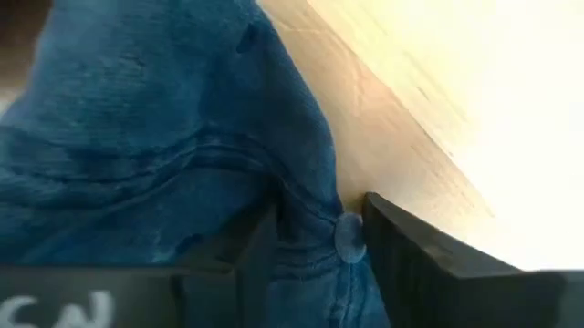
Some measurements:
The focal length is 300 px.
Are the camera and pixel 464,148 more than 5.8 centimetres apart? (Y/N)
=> Y.
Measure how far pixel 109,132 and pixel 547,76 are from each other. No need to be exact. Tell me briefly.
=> Approximately 13 centimetres.
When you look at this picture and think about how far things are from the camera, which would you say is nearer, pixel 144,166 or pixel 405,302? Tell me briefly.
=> Looks like pixel 405,302.
